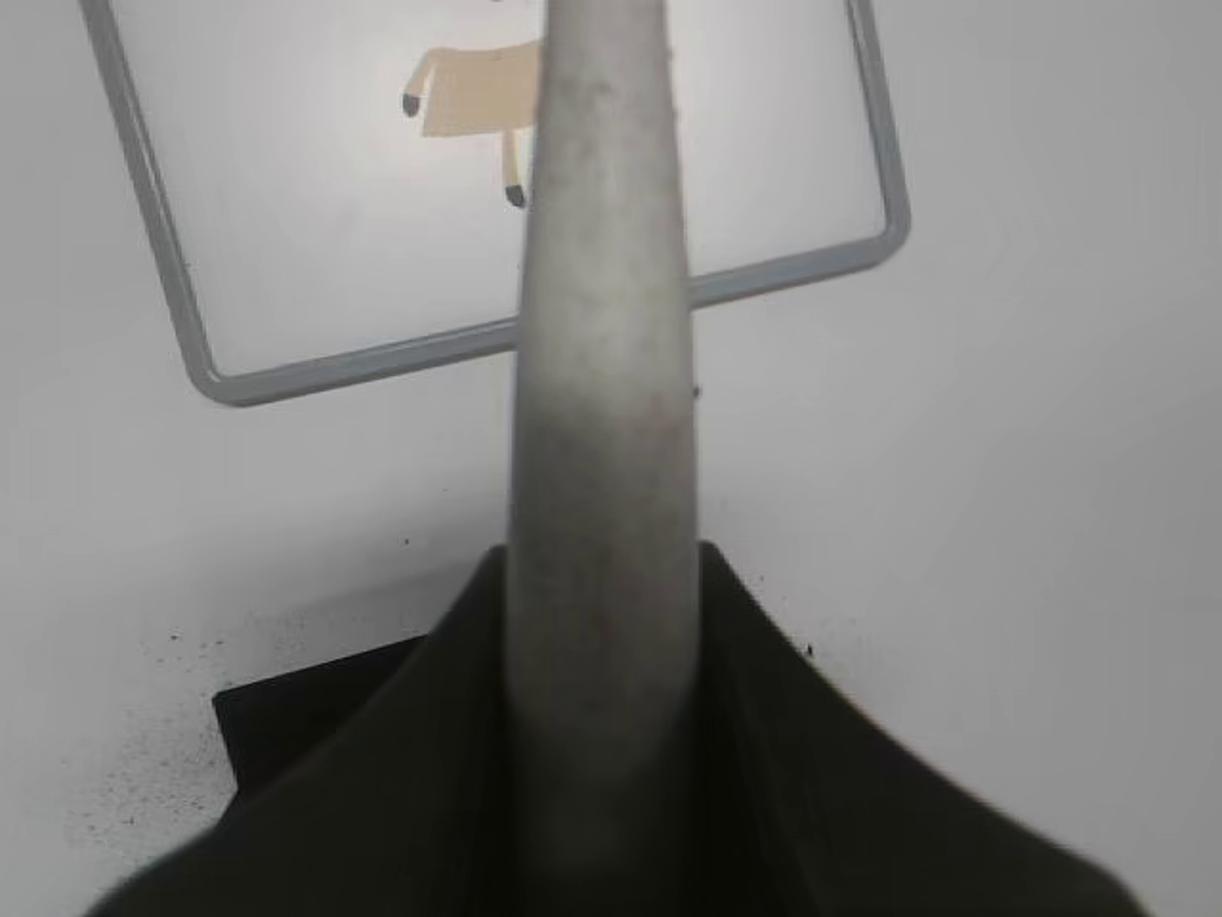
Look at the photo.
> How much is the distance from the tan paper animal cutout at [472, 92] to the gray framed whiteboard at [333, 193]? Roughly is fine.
5 centimeters
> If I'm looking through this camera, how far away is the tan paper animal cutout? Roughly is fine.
28 centimeters
